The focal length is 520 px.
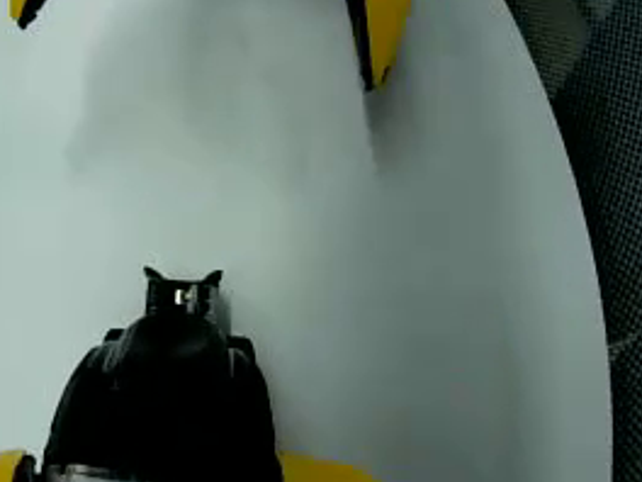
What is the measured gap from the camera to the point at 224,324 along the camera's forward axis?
170 mm

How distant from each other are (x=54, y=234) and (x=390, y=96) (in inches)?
6.04

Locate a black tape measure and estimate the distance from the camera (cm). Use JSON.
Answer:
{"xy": [151, 471], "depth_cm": 7.8}

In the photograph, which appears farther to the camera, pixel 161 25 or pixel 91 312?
pixel 161 25

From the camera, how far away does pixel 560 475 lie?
187 millimetres

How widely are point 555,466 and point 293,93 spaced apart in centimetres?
19.4

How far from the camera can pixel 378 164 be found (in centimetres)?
20.9

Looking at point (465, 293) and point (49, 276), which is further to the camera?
point (465, 293)

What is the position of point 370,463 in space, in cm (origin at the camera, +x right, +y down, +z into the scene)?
(2.1, 7.5, 16.6)

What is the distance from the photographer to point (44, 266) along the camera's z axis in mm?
163

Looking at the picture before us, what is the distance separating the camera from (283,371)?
169 mm

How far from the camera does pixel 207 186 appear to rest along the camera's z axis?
18.8 cm

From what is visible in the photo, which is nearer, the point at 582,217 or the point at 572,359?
the point at 572,359

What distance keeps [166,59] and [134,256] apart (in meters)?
0.09

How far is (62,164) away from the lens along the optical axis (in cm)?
17.9

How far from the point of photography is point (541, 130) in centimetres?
23.9

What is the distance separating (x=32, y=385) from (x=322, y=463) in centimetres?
10.5

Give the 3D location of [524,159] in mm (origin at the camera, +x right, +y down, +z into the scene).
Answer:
(98, -36, 228)
